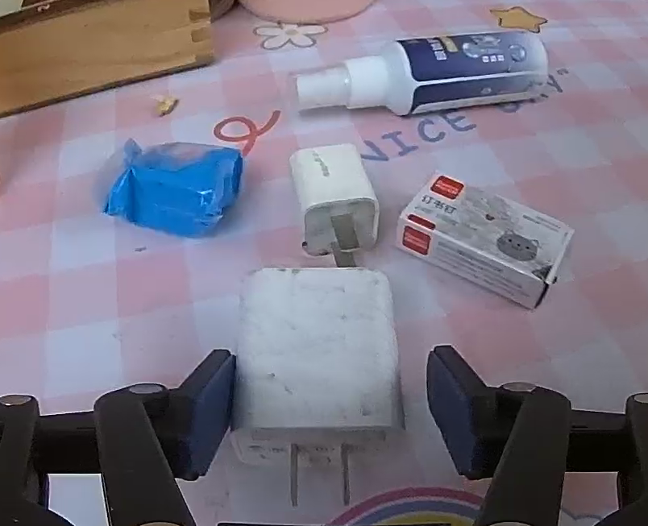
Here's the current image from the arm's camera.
Q: Locate a large white charger with one point. Answer "not visible" if you can't see it.
A: [317, 359]
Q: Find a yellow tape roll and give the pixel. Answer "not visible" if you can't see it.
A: not visible
Q: closest to cam between point [252, 6] and point [395, 195]? Reply in plain English.
A: Going with point [395, 195].
Q: Please tell me the depth of point [53, 145] as seen from the camera. Reply in plain English.
A: Roughly 256 mm from the viewpoint.
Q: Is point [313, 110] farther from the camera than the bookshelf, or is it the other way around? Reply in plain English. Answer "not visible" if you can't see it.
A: not visible
